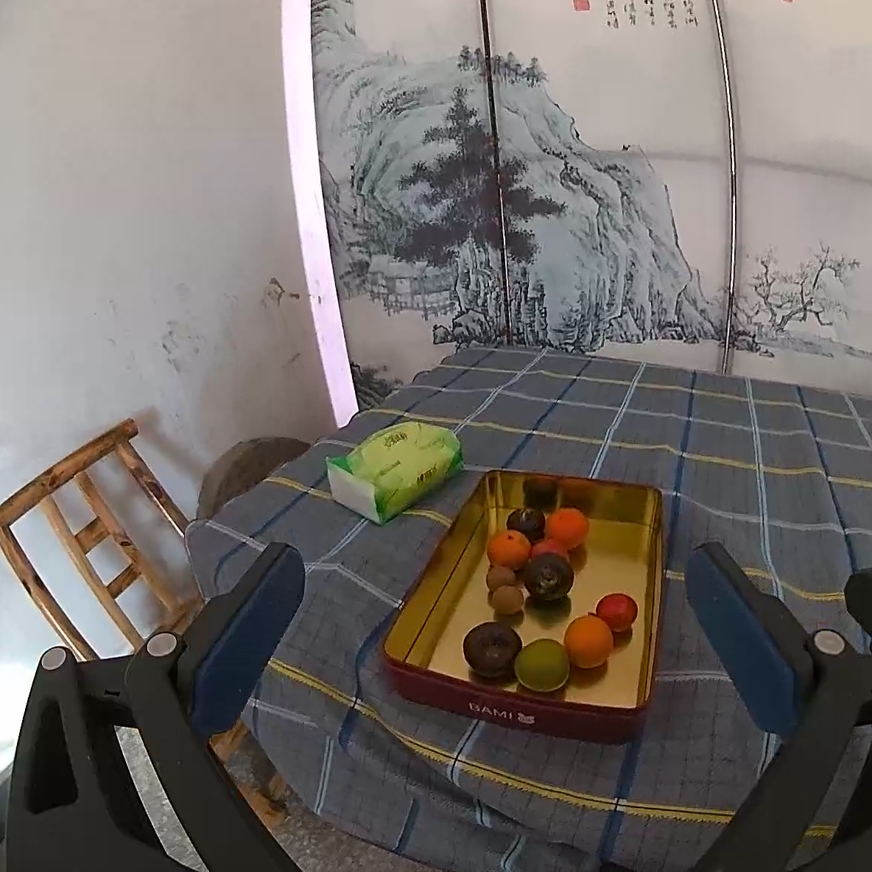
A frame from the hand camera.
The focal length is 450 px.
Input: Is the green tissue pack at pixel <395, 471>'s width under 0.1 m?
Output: yes
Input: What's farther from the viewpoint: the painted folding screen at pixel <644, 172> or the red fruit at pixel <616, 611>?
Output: the painted folding screen
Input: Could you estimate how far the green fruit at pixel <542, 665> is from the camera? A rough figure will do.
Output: 26 cm
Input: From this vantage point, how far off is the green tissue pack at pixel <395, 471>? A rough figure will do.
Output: 46 cm
